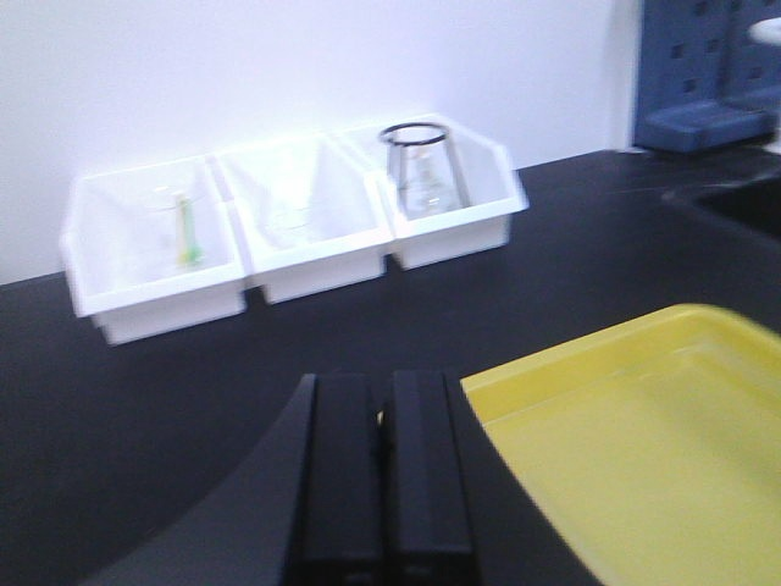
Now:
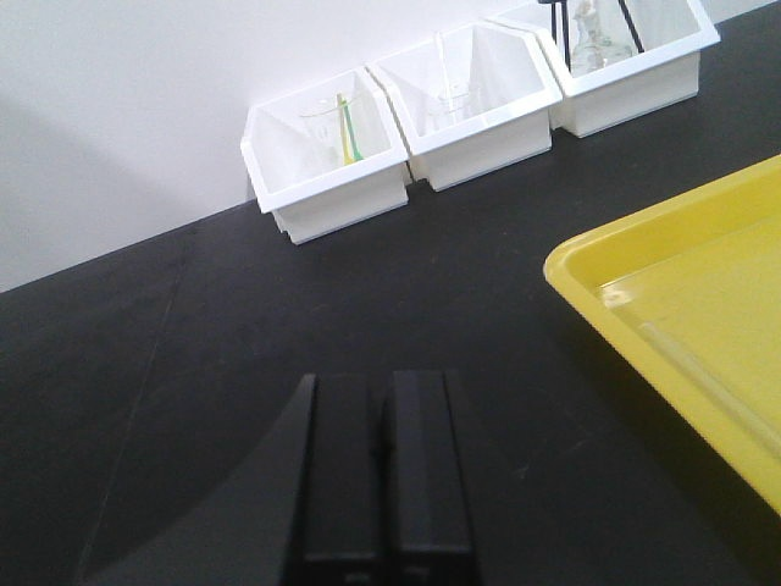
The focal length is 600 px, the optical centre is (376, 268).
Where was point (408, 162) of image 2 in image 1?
[245, 275]
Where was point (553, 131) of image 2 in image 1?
[386, 257]
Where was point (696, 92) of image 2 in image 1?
[505, 242]
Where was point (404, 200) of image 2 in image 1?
[241, 309]
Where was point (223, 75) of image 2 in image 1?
[49, 142]
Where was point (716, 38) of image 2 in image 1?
[522, 206]
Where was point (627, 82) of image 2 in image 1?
[450, 229]
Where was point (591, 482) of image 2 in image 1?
out of view
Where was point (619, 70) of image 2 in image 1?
[443, 220]
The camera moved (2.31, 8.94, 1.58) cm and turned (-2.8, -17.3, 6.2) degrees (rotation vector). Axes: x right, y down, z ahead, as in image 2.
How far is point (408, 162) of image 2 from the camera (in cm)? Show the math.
Match in image 1: (245, 275)
Lens distortion: small
Without the rotation = (245, 275) rotated by (2.8, 17.3, -6.2) degrees = (428, 250)
Disparity in y = 250 - 162 = 88 px
Pixels from centre = 250 - 268 = -18 px
Depth = (focal length * move down - pixels from centre * move ahead) / disparity = (600 * 8.94 - (-18) * 1.58) / 88 = (5364 - (-28.44)) / 88 = 5392.44 / 88 = 61.3 cm
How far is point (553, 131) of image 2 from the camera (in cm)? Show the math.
Match in image 1: (386, 257)
Lens distortion: small
Without the rotation = (386, 257) rotated by (2.8, 17.3, -6.2) degrees = (571, 215)
Disparity in y = 215 - 131 = 84 px
Pixels from centre = 215 - 268 = -53 px
Depth = (focal length * move down - pixels from centre * move ahead) / disparity = (600 * 8.94 - (-53) * 1.58) / 84 = (5364 - (-83.74)) / 84 = 5447.74 / 84 = 64.9 cm
